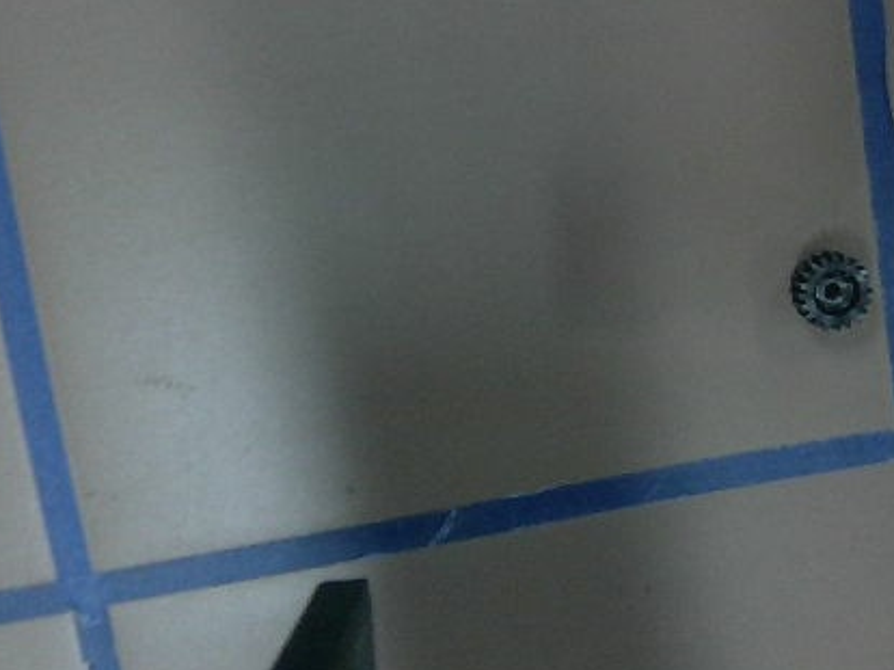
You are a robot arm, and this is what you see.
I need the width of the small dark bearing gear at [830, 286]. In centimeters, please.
2.3 centimetres.
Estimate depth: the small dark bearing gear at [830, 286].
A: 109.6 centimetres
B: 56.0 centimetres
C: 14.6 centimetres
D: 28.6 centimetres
D
